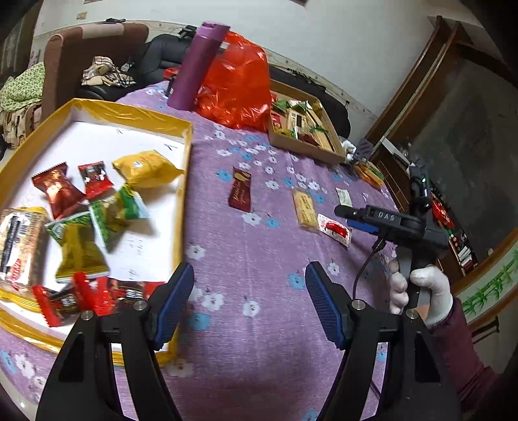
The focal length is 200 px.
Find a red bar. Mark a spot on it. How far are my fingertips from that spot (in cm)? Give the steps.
Where the fingertips would meet: pixel (249, 264), depth ≈ 13.1 cm
Red bar: pixel (240, 194), depth ≈ 28.3 cm
Ahead = object depth − fingertip depth = 28.3 − 13.1 = 15.2 cm
Right of the fingertips ≈ -1.3 cm
Down from the fingertips ≈ -6.1 cm
Total distance = √(ahead² + right² + down²) = √(15.2² + (-1.3)² + (-6.1)²) = 16.4 cm
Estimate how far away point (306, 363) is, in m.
0.158
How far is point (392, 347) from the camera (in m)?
0.051
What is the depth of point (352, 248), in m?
0.322
